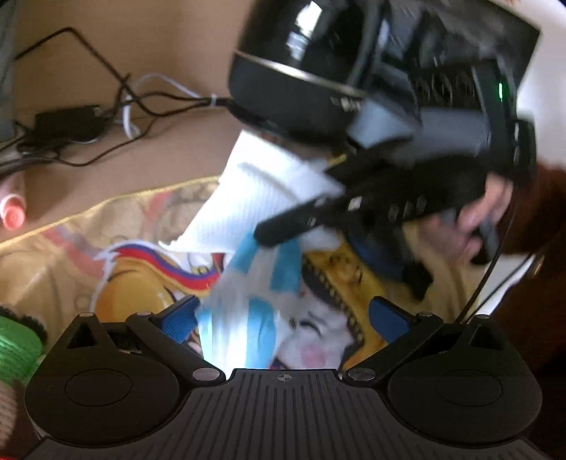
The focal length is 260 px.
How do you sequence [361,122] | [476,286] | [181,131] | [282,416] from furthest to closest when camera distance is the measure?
[361,122] > [181,131] > [476,286] > [282,416]

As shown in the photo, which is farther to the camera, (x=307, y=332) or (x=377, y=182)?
(x=307, y=332)

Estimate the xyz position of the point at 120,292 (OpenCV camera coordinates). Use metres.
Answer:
(-0.122, 0.044, 0.165)

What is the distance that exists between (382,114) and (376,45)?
169mm

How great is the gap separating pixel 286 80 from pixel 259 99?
45 millimetres

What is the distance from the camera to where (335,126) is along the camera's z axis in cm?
31.4

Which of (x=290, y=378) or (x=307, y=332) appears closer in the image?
(x=290, y=378)

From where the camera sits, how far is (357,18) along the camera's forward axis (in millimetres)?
230

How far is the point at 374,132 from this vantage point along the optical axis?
43.8cm

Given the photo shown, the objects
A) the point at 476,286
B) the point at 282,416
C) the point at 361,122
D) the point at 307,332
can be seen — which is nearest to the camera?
the point at 282,416

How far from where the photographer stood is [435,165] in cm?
11.0

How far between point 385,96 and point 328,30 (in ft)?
0.791

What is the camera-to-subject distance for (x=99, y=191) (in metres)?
0.228

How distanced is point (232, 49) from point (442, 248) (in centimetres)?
44.3

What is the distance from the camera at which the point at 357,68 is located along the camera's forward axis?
0.268 m

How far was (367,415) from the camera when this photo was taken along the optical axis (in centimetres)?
4.2

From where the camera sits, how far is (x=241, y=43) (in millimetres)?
271

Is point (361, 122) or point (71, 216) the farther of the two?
point (361, 122)

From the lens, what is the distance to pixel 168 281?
0.614ft

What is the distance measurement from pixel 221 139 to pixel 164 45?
0.617 ft

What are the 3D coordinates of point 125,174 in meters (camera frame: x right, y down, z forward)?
(-0.182, -0.066, 0.259)

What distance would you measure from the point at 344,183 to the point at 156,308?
16.1 centimetres

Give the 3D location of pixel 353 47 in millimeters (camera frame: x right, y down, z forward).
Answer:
(83, -221, 252)
